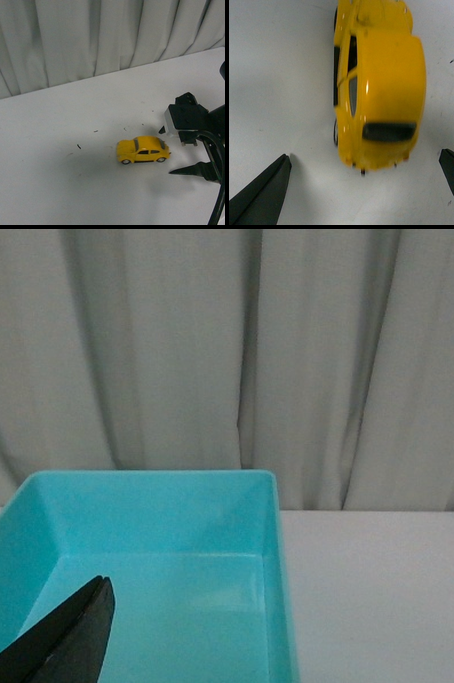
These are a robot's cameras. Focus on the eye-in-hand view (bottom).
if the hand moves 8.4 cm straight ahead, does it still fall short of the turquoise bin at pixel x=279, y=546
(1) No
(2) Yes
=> (2) Yes
